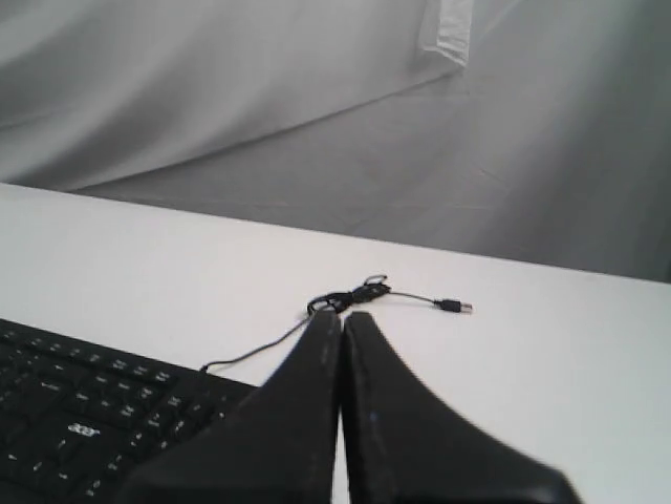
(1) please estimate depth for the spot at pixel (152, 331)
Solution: 48.3 centimeters
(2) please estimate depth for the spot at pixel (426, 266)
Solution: 65.6 centimeters
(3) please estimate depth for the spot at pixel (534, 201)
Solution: 110.8 centimeters
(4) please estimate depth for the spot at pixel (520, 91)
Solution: 104.9 centimeters
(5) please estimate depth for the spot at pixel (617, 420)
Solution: 41.1 centimeters
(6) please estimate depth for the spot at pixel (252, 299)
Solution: 54.9 centimeters
